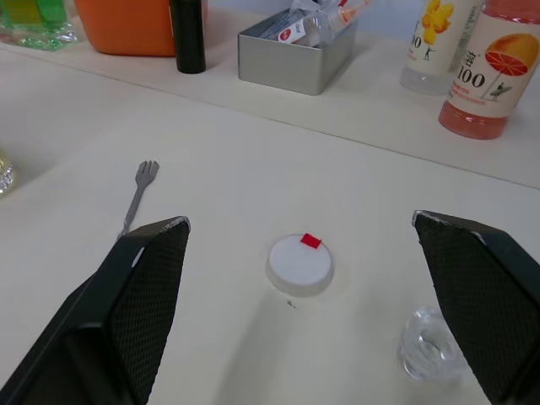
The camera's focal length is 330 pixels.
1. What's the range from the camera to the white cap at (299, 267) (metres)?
0.189 m
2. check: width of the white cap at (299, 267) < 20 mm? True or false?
false
